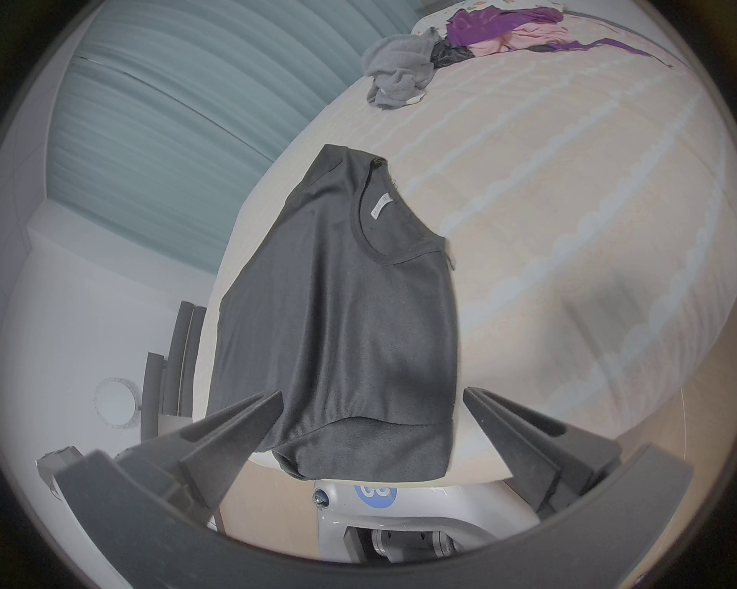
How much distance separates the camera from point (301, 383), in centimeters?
The z-distance from the camera to point (301, 383) is 19 cm.
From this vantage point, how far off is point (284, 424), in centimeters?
Point (284, 424) lies at roughly 16 cm from the camera.
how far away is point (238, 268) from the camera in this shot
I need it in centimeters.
Point (238, 268) appears at a camera distance of 56 cm.
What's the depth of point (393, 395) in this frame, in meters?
From where the picture was taken, point (393, 395) is about 0.13 m away.
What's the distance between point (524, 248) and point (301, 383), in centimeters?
The distance of point (524, 248) from point (301, 383) is about 23 cm.
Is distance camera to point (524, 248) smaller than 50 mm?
no
